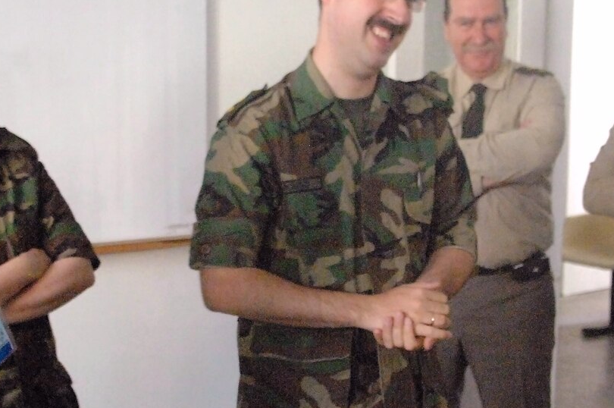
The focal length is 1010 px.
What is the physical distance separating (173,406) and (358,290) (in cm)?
145

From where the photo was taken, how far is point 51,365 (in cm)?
216

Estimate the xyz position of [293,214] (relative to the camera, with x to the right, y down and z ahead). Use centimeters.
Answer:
(-3, 2, 192)

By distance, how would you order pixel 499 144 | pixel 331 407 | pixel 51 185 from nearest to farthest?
pixel 331 407
pixel 51 185
pixel 499 144

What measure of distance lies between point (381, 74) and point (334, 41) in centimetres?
15

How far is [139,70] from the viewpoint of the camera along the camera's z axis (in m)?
3.01

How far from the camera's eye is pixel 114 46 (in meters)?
2.94

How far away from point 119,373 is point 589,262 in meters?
3.99

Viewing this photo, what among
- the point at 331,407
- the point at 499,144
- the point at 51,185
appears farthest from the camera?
the point at 499,144

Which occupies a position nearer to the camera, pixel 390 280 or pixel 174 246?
pixel 390 280

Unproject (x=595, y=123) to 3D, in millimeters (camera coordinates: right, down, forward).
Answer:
(2292, -633, 8304)

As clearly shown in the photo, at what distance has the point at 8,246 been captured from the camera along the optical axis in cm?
213

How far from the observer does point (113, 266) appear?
3038mm

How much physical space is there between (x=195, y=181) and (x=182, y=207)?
9cm

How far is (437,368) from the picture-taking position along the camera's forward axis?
6.87ft

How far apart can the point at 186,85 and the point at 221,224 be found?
1.34 meters

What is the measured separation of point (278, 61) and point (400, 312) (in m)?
1.79

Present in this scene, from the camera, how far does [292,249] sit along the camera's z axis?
192cm

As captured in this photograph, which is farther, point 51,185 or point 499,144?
point 499,144

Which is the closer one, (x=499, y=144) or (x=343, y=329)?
(x=343, y=329)

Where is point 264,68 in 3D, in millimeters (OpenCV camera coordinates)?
(-142, -443, 3327)

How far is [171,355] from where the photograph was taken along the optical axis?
318 cm

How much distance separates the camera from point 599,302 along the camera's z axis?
745cm
